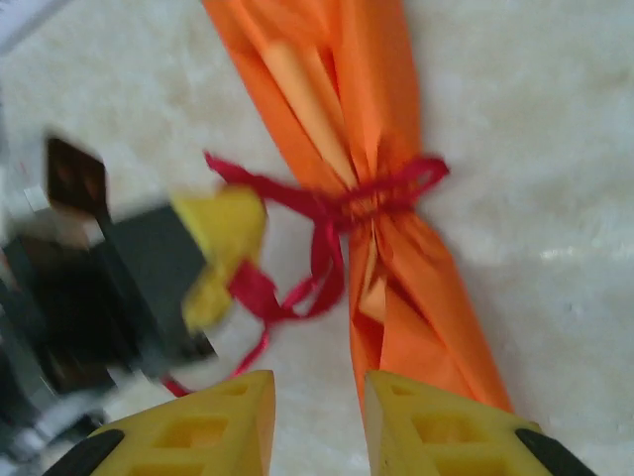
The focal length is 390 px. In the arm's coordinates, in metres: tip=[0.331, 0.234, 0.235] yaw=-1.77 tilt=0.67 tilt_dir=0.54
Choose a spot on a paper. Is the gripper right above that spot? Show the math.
Paper: pixel (421, 283)
Going straight down, the gripper lands at: (445, 304)
Error right in the picture: about -0.014 m
Error up in the picture: about 0.014 m
Picture right, in the arm's axes = (cos(yaw), sin(yaw)) = (cos(-1.77), sin(-1.77)) = (-0.198, -0.980)
Picture up, in the arm's axes = (-sin(yaw), cos(yaw)) = (0.980, -0.198)
Move = error right * picture right + error up * picture up = -0.014 * (-0.198, -0.980) + 0.014 * (0.980, -0.198) = (0.016, 0.011) m
Target = tip + move = (0.331, 0.234) + (0.016, 0.011) = (0.347, 0.245) m
Distance to move = sqrt(0.016^2 + 0.011^2) = 0.019 m
Lined up (within 0.02 m)? 0.019 < 0.02, so yes
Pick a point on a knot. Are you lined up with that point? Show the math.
Knot: pixel (369, 203)
Going straight down, the gripper lands at: (445, 304)
Error right in the picture: about -0.051 m
Error up in the picture: about 0.067 m
Picture right, in the arm's axes = (cos(yaw), sin(yaw)) = (cos(-1.77), sin(-1.77)) = (-0.198, -0.980)
Picture up, in the arm's axes = (-sin(yaw), cos(yaw)) = (0.980, -0.198)
Move = error right * picture right + error up * picture up = -0.051 * (-0.198, -0.980) + 0.067 * (0.980, -0.198) = (0.076, 0.037) m
Target = tip + move = (0.331, 0.234) + (0.076, 0.037) = (0.407, 0.271) m
Distance to move = sqrt(0.076^2 + 0.037^2) = 0.085 m
Lined up (within 0.02 m)? 0.085 >= 0.02, so no
